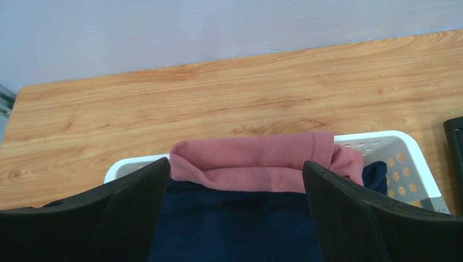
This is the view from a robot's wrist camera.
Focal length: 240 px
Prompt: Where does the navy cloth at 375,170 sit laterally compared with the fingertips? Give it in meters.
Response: 0.132 m right

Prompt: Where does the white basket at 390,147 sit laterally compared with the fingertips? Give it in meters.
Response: 0.153 m right

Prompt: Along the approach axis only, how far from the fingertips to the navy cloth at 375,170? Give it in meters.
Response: 0.036 m

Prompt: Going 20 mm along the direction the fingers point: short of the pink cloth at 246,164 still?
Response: yes

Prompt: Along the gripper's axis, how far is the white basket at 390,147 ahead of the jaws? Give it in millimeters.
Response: 59 mm

